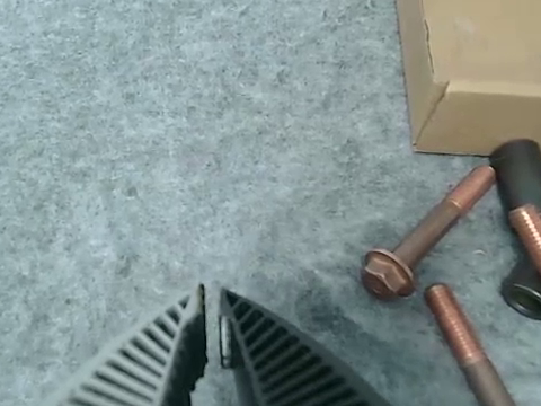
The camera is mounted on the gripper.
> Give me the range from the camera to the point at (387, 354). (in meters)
Roughly 0.165 meters.
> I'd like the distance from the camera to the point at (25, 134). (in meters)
It's 0.205 meters away.
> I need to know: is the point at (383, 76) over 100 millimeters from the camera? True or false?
true
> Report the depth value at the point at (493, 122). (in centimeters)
It's roughly 18.7 centimeters from the lens.
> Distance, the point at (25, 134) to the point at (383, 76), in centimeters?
I get 15.1 centimeters.
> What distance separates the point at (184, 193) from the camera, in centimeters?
It's about 19.3 centimeters away.
